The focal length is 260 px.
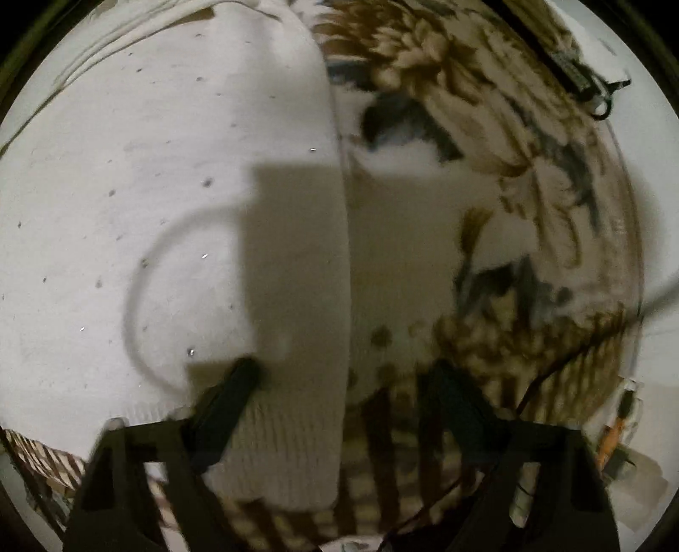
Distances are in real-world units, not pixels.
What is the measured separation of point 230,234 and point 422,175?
0.310 ft

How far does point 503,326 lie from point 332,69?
0.577 ft

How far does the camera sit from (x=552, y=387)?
0.453 ft

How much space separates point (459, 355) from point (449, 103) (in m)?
0.148

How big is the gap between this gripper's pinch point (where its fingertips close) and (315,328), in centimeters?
3.0

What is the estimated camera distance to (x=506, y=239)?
0.398 ft

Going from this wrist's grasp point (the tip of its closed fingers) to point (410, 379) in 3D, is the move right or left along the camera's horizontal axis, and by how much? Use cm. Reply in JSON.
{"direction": "right", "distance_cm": 3.5}

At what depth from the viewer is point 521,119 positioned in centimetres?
12.8

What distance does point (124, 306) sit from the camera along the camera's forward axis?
8.6cm

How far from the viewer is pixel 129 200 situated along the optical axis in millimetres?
86

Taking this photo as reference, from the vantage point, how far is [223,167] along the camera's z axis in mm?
98

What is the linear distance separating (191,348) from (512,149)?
0.216 metres

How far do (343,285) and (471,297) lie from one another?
6.8cm

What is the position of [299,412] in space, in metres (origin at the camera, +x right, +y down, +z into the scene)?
(-0.018, 0.055, 0.105)

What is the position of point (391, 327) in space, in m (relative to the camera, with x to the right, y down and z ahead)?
(0.024, 0.018, 0.119)

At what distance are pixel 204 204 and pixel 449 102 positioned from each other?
0.149m

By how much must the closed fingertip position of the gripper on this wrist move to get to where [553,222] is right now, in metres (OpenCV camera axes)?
(0.150, -0.081, 0.002)

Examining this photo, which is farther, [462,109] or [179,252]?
[462,109]

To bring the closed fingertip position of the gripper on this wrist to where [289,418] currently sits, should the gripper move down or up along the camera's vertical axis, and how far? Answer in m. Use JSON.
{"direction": "down", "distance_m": 0.023}

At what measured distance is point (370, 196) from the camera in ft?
0.375

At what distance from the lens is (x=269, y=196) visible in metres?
0.104

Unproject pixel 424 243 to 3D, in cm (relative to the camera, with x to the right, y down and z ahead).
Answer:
(4.0, -2.1, 11.9)

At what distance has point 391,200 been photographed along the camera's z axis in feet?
0.378

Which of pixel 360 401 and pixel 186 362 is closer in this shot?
pixel 186 362
